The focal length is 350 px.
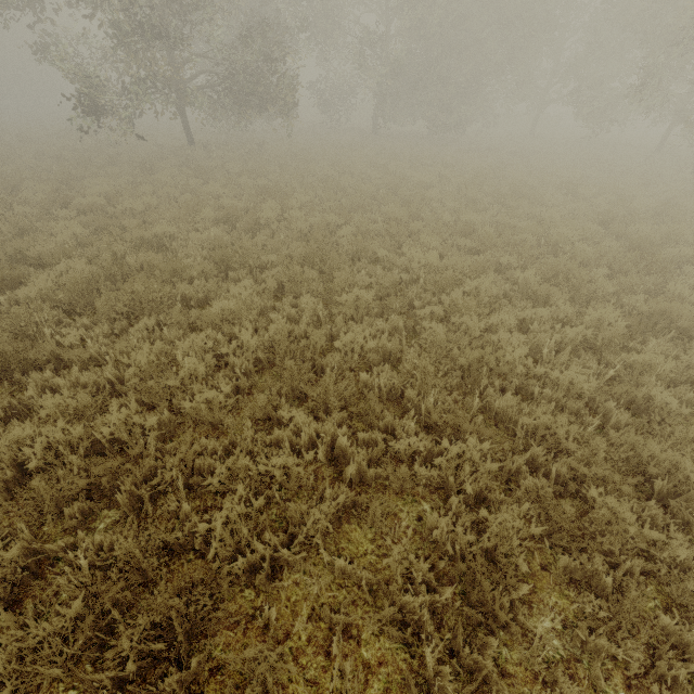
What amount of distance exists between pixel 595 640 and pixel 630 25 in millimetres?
27546

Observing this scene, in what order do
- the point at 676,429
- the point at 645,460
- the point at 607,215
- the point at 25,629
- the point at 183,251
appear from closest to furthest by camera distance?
the point at 25,629
the point at 645,460
the point at 676,429
the point at 183,251
the point at 607,215

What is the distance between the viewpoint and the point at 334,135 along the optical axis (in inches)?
1028

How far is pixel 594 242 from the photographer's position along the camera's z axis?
30.2 feet

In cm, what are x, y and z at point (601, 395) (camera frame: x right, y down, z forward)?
(329, 62, 449)

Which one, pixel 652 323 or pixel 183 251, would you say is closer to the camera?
pixel 652 323

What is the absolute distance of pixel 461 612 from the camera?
2.81 metres

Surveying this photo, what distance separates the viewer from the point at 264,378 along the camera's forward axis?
501cm

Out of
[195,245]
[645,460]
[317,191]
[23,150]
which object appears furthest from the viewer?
[23,150]

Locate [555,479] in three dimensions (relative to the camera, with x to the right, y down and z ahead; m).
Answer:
(2.23, 1.42, 3.70)

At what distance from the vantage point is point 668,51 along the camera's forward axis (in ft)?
52.7

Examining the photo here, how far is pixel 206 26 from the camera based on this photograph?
1418 centimetres

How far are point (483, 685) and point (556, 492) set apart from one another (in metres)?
1.87

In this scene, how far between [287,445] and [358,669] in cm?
186

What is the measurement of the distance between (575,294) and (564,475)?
435 cm

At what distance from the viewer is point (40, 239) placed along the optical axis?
7.66 m

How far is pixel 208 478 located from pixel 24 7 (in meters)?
22.0

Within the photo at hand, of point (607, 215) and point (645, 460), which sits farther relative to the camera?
point (607, 215)

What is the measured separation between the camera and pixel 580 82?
23156 millimetres

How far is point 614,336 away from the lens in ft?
17.1

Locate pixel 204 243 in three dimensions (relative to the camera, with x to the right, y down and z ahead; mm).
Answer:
(-3512, -2551, 8547)

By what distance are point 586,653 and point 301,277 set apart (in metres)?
5.91

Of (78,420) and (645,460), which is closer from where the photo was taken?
(645,460)
